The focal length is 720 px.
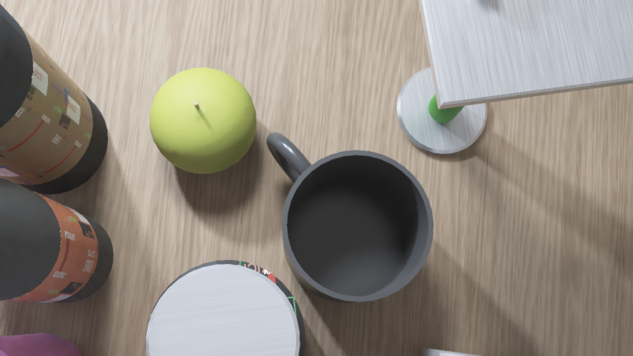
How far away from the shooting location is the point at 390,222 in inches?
19.51

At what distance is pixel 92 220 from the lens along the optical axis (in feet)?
1.579

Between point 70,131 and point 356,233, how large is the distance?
196 millimetres

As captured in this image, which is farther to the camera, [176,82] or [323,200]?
[323,200]

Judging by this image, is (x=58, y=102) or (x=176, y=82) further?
(x=176, y=82)

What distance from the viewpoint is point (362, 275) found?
0.488m

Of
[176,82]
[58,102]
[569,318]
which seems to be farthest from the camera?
[569,318]

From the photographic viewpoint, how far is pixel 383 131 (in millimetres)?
511

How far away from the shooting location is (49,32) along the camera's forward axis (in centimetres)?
51.4

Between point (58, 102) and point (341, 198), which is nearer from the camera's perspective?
point (58, 102)

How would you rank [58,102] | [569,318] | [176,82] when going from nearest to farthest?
[58,102] < [176,82] < [569,318]

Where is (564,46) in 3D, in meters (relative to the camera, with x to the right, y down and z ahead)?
(0.108, -0.058, 0.316)

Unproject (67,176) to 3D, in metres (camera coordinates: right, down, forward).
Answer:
(-0.160, -0.001, 0.465)

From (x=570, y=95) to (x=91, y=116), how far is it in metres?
0.332

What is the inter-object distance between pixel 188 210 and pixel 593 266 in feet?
0.923

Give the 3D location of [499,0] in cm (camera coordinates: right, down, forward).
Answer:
(8.1, -7.8, 31.9)

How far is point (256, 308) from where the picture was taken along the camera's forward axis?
0.387 m

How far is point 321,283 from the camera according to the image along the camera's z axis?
486mm

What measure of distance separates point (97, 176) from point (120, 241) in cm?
4.7

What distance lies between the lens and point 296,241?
49.1 centimetres

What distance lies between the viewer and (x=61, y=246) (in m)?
0.375

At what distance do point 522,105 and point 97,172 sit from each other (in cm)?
30.2

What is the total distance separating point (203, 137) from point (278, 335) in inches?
5.23
